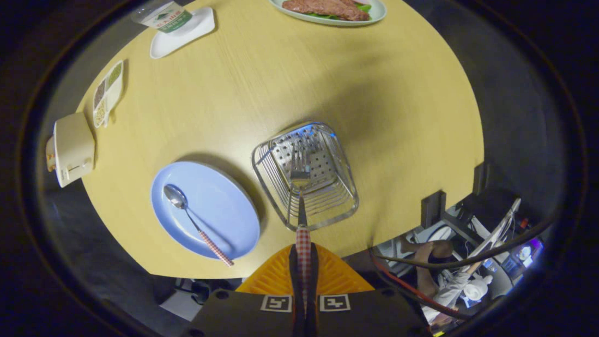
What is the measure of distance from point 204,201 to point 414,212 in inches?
14.92

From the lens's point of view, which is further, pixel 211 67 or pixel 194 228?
pixel 194 228

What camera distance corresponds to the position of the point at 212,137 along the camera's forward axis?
246 millimetres

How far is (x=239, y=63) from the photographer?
0.702 feet

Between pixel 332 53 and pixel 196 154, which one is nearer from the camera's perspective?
pixel 332 53

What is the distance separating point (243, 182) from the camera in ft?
0.870

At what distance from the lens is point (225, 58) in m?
0.209

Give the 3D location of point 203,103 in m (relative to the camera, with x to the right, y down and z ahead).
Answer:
(-0.147, -0.115, 0.230)

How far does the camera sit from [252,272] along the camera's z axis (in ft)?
1.051

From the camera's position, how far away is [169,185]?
250 millimetres

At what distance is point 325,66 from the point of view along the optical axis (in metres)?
0.219

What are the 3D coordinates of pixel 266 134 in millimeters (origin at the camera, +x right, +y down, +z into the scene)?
(-47, -56, 247)

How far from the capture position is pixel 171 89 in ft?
0.704

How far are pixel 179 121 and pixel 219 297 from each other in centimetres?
28.4

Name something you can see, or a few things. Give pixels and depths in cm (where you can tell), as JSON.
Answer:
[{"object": "white dish", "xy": [180, 41]}, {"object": "cream toaster", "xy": [72, 147]}, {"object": "divided snack tray", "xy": [107, 93]}, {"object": "blue plate", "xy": [225, 213], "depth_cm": 27.2}, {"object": "round wooden table", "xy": [280, 83], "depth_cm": 22.7}, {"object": "fork", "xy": [301, 183]}]

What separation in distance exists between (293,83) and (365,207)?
24.7 centimetres

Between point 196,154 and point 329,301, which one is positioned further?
point 196,154

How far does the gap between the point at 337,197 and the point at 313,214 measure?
0.051 meters
